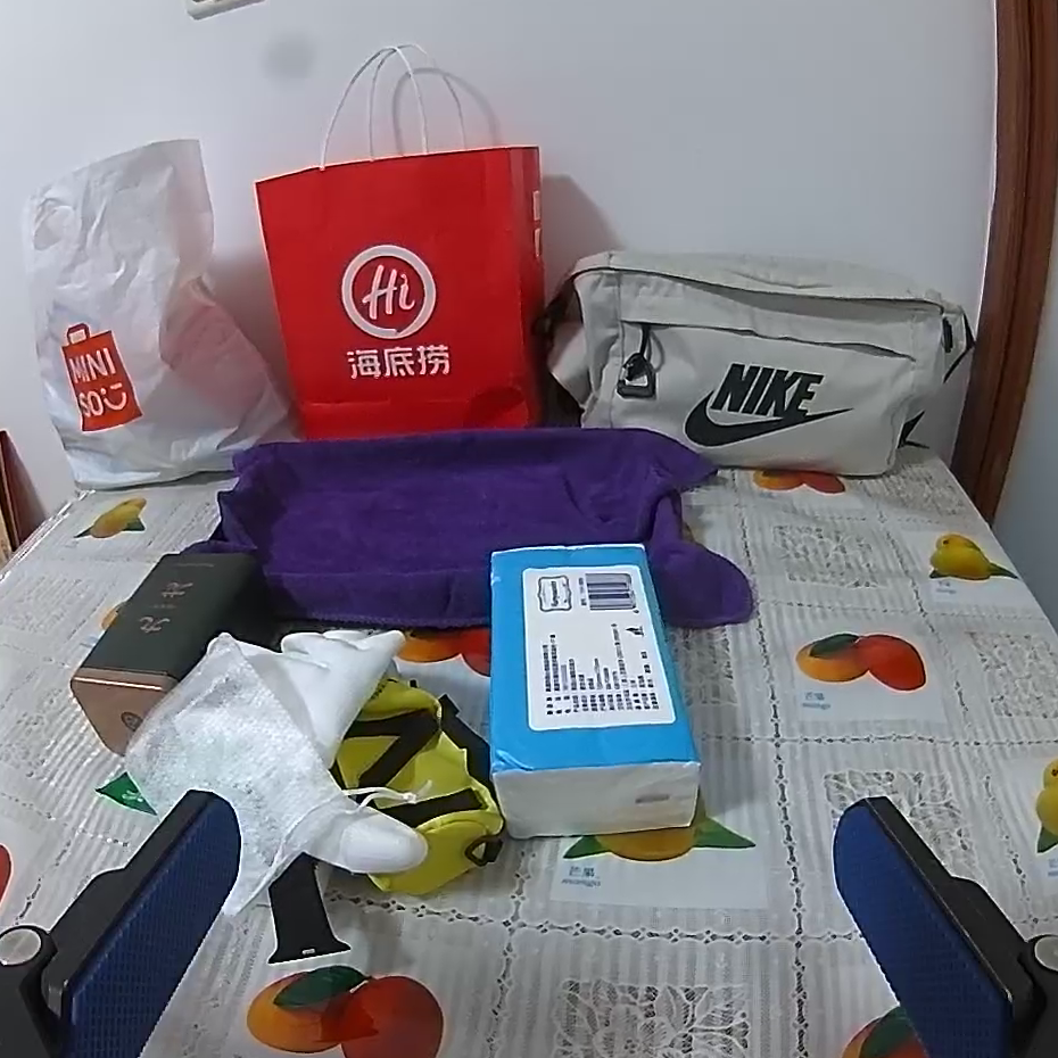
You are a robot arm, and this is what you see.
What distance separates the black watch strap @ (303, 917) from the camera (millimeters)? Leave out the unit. 250
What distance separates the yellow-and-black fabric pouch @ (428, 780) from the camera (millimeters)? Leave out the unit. 306
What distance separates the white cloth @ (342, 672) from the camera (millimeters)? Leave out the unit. 309
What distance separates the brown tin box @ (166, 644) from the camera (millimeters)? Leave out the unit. 343
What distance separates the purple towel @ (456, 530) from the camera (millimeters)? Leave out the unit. 525
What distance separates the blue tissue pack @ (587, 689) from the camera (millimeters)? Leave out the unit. 315
